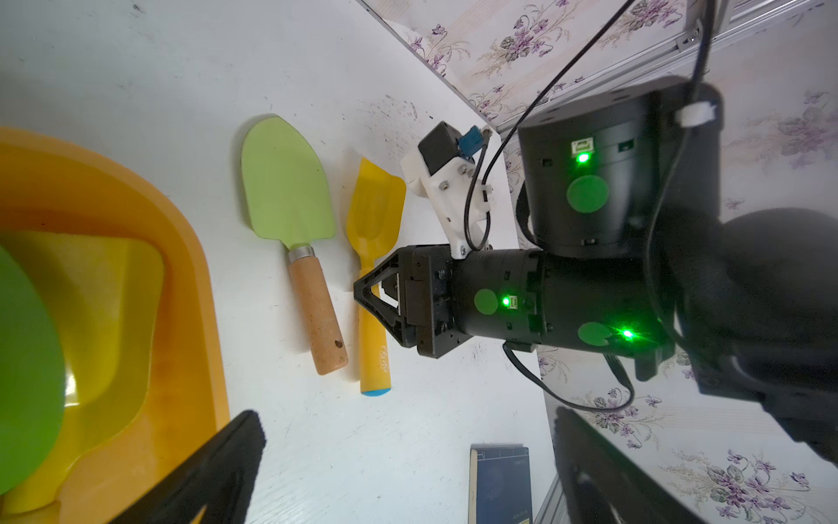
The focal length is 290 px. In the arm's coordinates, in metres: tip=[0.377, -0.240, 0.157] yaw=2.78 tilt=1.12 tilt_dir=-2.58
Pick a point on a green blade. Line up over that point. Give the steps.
Green blade: pixel (286, 188)
Spot straight below the gripper: (229, 396)
Error right in the picture ≈ 0.012 m
Error up in the picture ≈ 0.141 m
Picture right, in the arm's axes = (cos(yaw), sin(yaw)) = (cos(2.78), sin(2.78)) = (-0.935, 0.354)
Picture up, in the arm's axes = (-sin(yaw), cos(yaw)) = (-0.354, -0.935)
Move = error right × picture right + error up × picture up = 0.012 × (-0.935, 0.354) + 0.141 × (-0.354, -0.935) = (-0.061, -0.128) m
Target = tip + move = (0.377, -0.240) + (-0.061, -0.128) = (0.316, -0.368) m
Length of the move = √((-0.061)² + (-0.128)²) = 0.142 m
Lined up already (within 0.02 m)? 0.142 ≥ 0.02, so no
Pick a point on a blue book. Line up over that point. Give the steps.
Blue book: pixel (499, 474)
Spot straight below the gripper: (229, 396)
Error right in the picture ≈ 0.359 m
Error up in the picture ≈ -0.115 m
Picture right, in the arm's axes = (cos(yaw), sin(yaw)) = (cos(2.78), sin(2.78)) = (-0.935, 0.354)
Picture up, in the arm's axes = (-sin(yaw), cos(yaw)) = (-0.354, -0.935)
Move = error right × picture right + error up × picture up = 0.359 × (-0.935, 0.354) + (-0.115) × (-0.354, -0.935) = (-0.295, 0.235) m
Target = tip + move = (0.377, -0.240) + (-0.295, 0.235) = (0.082, -0.005) m
Length of the move = √((-0.295)² + 0.235²) = 0.377 m
Lined up already (within 0.02 m)? 0.377 ≥ 0.02, so no
